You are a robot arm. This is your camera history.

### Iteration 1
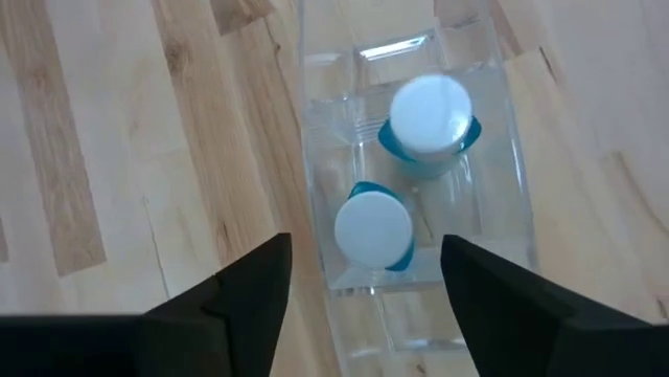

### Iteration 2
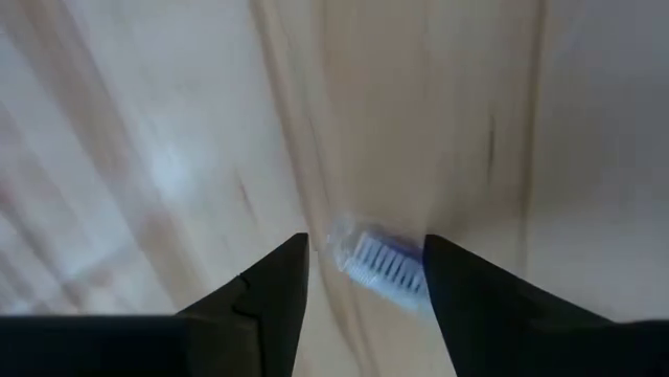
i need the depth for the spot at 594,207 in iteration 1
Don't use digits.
One hundred sixty-seven millimetres.

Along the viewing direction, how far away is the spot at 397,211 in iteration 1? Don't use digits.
Ninety-six millimetres.

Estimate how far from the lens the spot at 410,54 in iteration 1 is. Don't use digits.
One hundred ninety-two millimetres.

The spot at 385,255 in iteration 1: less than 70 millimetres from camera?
No.

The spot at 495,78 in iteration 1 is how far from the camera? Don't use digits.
One hundred eighty-one millimetres.

